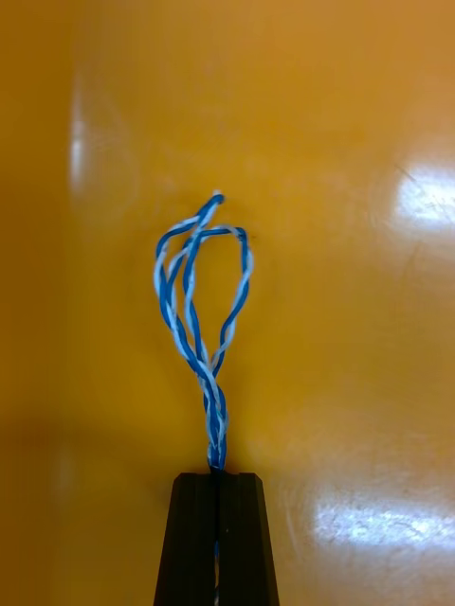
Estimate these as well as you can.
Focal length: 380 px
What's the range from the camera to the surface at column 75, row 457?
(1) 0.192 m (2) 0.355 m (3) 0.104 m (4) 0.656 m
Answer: 3
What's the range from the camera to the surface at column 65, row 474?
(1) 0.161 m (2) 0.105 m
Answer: 2
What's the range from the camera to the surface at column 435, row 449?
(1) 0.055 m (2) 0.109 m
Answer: 2
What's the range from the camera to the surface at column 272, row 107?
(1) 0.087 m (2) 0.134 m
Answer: 1
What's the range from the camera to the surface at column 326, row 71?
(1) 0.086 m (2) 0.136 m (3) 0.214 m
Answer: 1
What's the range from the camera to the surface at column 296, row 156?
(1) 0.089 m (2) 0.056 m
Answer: 1
